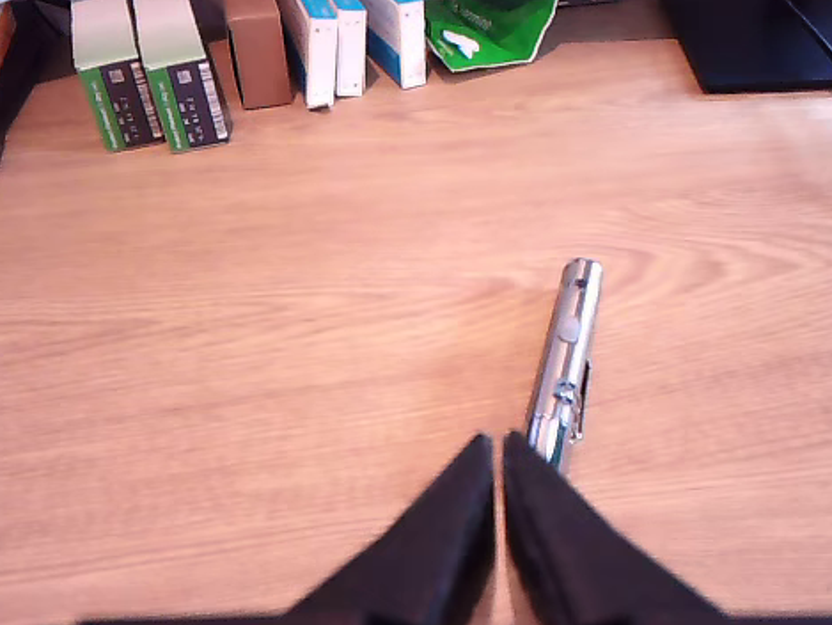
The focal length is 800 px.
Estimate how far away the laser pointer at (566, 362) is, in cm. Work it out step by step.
Physical size ≈ 1.8 cm
Endpoints: (543, 358), (590, 368)
Size in pixels = sqrt((590 - 543)^2 + (368 - 358)^2) = 48 px
Depth = focal length * physical size / size in pixels = 800 * 1.8 / 48 = 30.0 cm
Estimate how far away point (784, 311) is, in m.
0.324
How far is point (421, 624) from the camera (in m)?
0.077
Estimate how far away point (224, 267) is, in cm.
35.9
